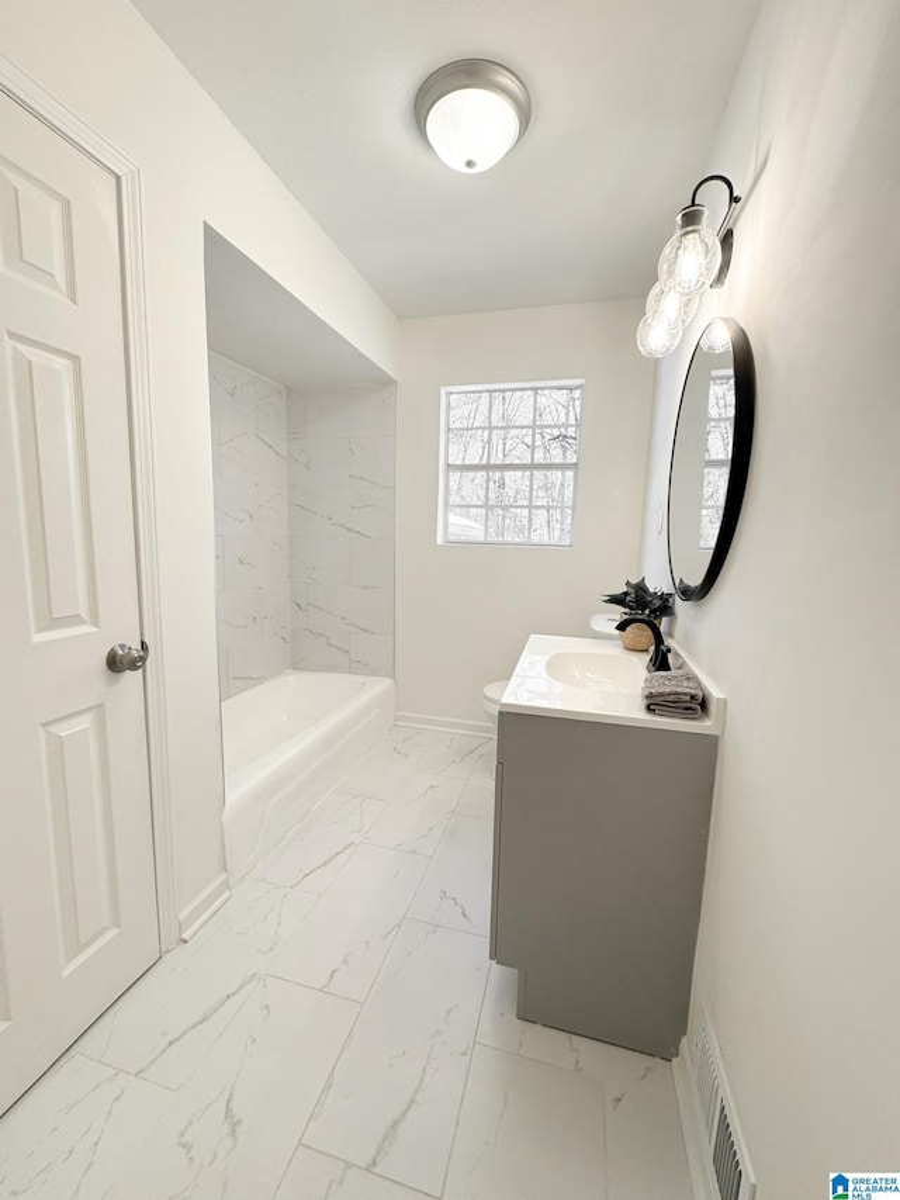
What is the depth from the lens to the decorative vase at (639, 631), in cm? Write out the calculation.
Opposite edges: (619, 635), (662, 635)
Actual size parallel to the image plane ≈ 16.7 cm
Size in the image = 662 - 619 = 43 px
Focal length ≈ 470 px
Depth = focal length × actual size / size in the image = 470 × 16.7 / 43 = 182.5 cm
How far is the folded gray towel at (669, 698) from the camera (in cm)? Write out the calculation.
Opposite edges: (641, 694), (704, 694)
Actual size parallel to the image plane ≈ 15.2 cm
Size in the image = 704 - 641 = 63 px
Depth = focal length × actual size / size in the image = 470 × 15.2 / 63 = 113.4 cm
